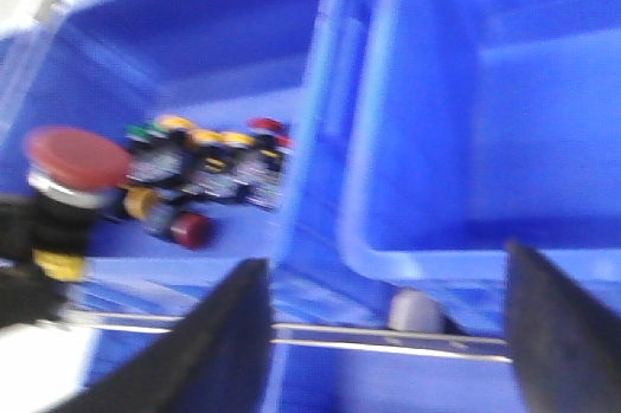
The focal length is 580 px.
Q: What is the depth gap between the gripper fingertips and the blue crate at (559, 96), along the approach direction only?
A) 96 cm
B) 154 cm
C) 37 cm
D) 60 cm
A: C) 37 cm
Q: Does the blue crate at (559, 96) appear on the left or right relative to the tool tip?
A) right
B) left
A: A) right
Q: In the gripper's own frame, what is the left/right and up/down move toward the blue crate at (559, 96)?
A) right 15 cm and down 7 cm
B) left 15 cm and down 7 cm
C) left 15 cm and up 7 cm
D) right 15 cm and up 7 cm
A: A) right 15 cm and down 7 cm
